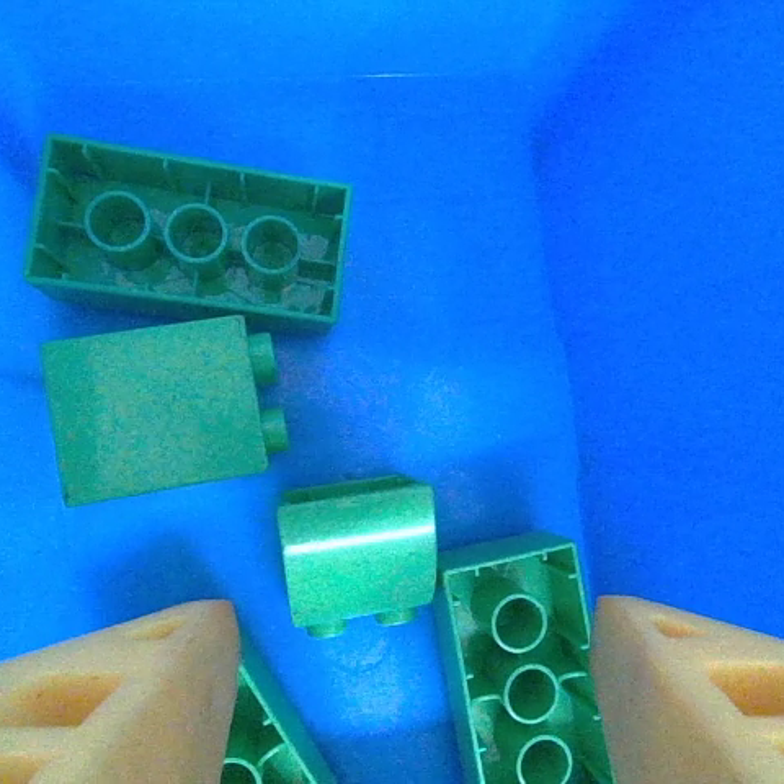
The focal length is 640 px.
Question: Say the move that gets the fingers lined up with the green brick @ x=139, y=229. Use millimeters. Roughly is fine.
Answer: 60 millimeters to the left, 44 millimeters up

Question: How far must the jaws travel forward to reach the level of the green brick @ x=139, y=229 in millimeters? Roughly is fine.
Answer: 73 millimeters

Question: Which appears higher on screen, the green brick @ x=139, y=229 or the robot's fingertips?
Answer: the green brick @ x=139, y=229

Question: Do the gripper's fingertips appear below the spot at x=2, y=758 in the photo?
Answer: no

